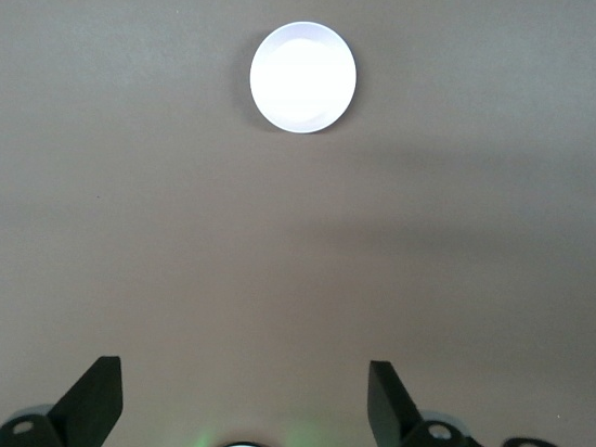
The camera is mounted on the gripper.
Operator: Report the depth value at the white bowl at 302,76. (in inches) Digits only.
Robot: 20.2
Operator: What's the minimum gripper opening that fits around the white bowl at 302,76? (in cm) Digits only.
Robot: 12.4
